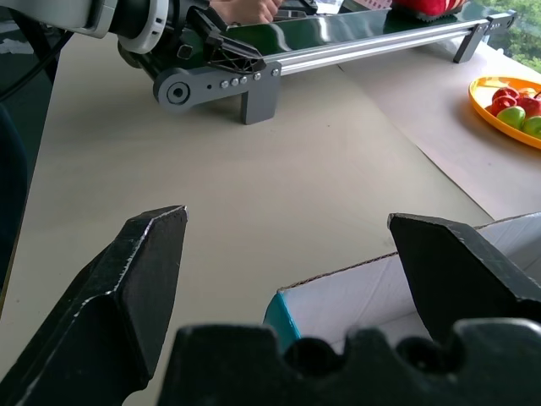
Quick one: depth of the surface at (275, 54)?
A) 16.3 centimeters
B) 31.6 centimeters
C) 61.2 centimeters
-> B)
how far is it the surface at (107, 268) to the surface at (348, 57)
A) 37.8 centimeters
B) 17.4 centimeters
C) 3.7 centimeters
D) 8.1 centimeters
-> A)
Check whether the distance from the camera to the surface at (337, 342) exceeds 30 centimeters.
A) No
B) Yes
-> A)
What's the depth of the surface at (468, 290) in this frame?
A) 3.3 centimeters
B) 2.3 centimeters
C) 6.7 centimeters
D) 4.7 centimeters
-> C)
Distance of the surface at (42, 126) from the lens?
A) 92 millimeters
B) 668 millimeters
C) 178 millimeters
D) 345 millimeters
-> D)
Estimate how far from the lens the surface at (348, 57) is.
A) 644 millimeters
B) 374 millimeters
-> B)
